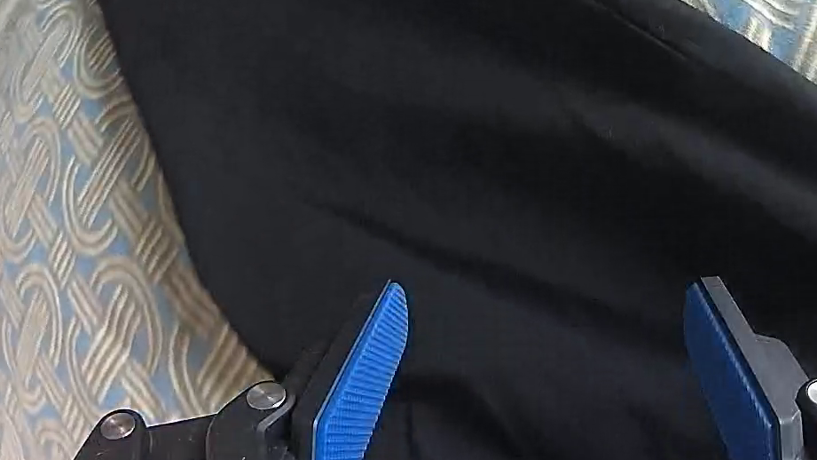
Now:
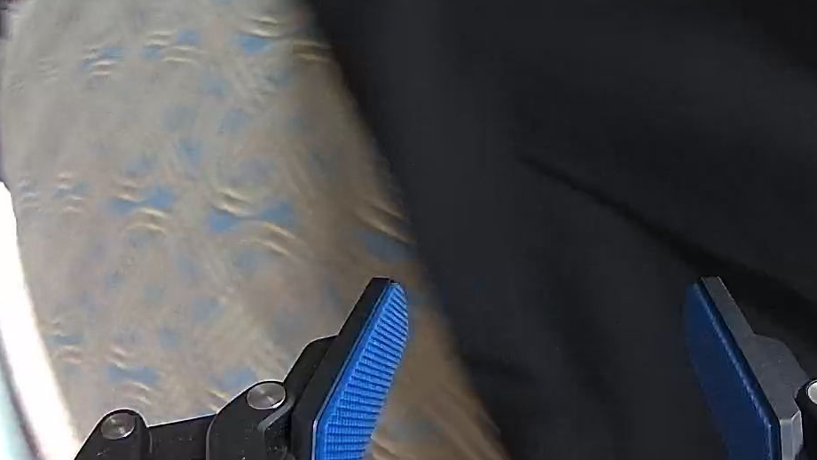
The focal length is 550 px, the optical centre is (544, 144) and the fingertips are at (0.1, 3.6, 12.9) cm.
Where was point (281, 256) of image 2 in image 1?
[128, 285]
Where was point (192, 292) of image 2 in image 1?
[70, 331]
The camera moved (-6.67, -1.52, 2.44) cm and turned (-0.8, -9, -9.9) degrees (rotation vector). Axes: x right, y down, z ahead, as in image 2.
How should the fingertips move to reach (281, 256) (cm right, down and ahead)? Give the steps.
Same point in image 1: (128, 285)
Lens distortion: too large to triangulate
Estimated depth: about 20.6 cm
Right of the camera: about -10.9 cm
Down from the camera: about 4.6 cm
From the fingertips = (right, down, depth) - fingertips = (-10.9, 4.6, 20.6) - (0.1, 3.6, 12.9) = (-11.0, 1.0, 7.7) cm
Would closing now pinch that exact spot? no
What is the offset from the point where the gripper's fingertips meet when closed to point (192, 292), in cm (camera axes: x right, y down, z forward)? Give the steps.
Same point in image 1: (70, 331)
Lens distortion: too large to triangulate
Estimated depth: about 20.8 cm
Right of the camera: about -16.2 cm
Down from the camera: about 6.8 cm
From the fingertips = (right, down, depth) - fingertips = (-16.2, 6.8, 20.8) - (0.1, 3.6, 12.9) = (-16.3, 3.2, 7.9) cm
Would closing now pinch that exact spot? no
